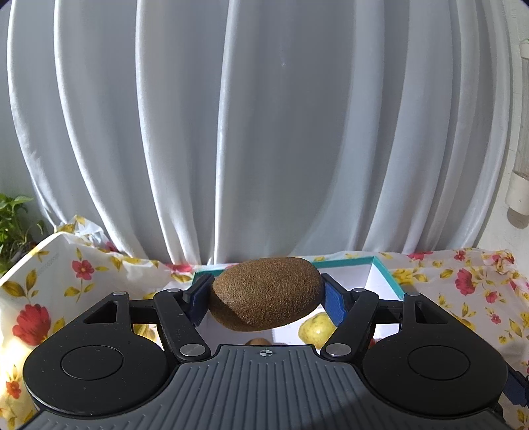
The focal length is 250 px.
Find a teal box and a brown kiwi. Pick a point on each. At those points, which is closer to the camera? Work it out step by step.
Teal box: pixel (386, 274), depth ≈ 33.4 cm
Brown kiwi: pixel (266, 293), depth ≈ 11.9 cm
Comparison: 11.9 < 33.4
Answer: brown kiwi
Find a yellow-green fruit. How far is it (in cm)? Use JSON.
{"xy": [317, 327], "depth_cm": 31.8}
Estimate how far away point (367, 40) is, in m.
0.321
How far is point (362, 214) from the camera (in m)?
0.502
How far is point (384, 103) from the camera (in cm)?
38.9
